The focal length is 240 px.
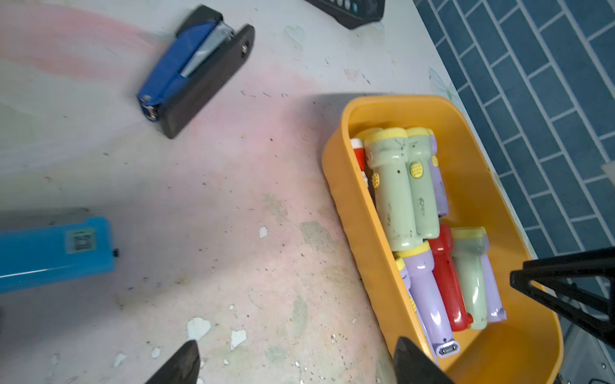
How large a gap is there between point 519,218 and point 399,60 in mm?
437

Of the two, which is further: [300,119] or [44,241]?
[300,119]

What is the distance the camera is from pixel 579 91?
463 millimetres

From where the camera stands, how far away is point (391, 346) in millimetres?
253

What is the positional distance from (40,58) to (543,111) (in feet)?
2.492

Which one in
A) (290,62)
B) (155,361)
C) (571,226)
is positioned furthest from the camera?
(571,226)

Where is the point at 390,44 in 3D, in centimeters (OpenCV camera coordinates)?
(16.0, -26.6, 48.8)

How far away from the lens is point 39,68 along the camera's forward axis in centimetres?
19.6

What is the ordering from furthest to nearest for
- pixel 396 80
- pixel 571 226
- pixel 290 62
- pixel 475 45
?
pixel 475 45, pixel 571 226, pixel 396 80, pixel 290 62

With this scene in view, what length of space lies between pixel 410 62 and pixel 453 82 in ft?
0.611

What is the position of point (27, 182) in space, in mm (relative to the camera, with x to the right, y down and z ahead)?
(-208, -7, 169)

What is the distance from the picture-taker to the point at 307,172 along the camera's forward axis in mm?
293

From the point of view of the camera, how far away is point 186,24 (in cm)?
25.1

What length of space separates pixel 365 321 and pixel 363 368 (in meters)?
0.043

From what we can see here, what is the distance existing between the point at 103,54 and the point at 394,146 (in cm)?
29.5

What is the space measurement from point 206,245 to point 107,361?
0.331 ft

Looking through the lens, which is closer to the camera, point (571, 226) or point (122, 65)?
point (122, 65)

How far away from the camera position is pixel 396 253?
0.270 m

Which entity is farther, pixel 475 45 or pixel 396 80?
pixel 475 45

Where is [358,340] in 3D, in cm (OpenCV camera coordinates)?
(5.5, 15.2, 25.6)

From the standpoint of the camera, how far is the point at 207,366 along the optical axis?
0.185 meters

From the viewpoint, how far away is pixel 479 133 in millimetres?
597

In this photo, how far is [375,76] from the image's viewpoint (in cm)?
42.8
